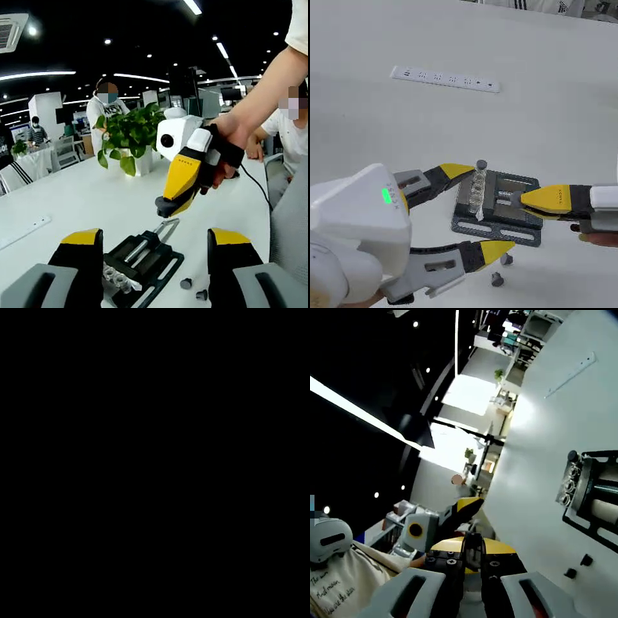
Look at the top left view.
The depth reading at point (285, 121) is 0.731m.
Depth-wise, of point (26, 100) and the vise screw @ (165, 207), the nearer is the vise screw @ (165, 207).
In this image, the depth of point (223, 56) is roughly 4.231m.
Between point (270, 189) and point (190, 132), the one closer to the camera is point (190, 132).
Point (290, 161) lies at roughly 0.763m from the camera.
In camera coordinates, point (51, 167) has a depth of 1.026m.
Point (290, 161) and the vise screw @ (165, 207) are 1.049m apart.
